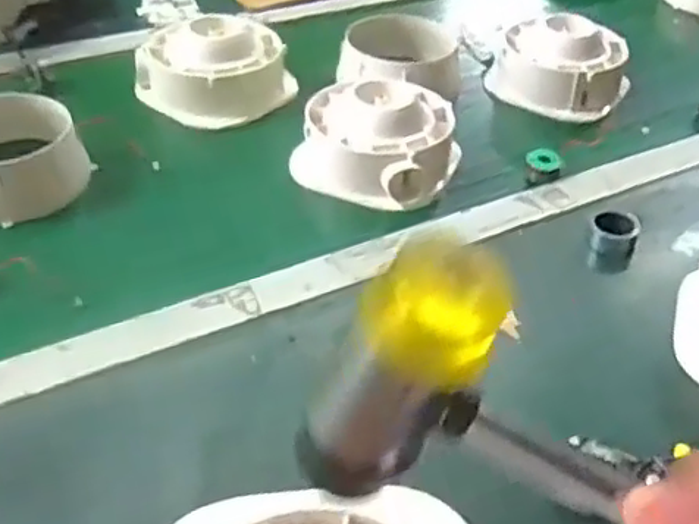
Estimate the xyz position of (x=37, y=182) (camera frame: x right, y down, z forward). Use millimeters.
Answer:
(-244, -62, 667)

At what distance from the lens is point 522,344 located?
0.577 meters

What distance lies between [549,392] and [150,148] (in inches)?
16.05

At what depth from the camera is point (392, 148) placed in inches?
26.68

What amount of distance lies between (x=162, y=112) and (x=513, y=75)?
1.140ft

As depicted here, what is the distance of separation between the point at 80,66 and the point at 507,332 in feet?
1.666

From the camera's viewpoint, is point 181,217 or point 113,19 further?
point 113,19

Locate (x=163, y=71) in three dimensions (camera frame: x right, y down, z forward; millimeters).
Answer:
(-173, -178, 786)

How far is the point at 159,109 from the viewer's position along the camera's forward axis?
793 mm

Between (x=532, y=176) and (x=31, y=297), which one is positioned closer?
(x=31, y=297)

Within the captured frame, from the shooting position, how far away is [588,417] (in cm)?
54.2

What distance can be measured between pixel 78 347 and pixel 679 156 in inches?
20.87

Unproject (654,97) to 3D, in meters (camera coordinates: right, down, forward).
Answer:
(0.380, -0.205, 1.030)

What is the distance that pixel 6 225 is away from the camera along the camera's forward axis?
2.182ft

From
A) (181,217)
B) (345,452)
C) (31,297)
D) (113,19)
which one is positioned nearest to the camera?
(345,452)

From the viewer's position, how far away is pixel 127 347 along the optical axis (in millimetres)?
574

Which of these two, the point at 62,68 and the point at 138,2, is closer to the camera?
the point at 62,68

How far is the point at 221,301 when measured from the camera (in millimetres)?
599

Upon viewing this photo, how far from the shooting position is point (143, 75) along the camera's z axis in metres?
0.809

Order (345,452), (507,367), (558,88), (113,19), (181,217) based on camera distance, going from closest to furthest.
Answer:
1. (345,452)
2. (507,367)
3. (181,217)
4. (558,88)
5. (113,19)

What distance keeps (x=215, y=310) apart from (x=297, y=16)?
1.704ft

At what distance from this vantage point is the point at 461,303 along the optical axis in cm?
20.3
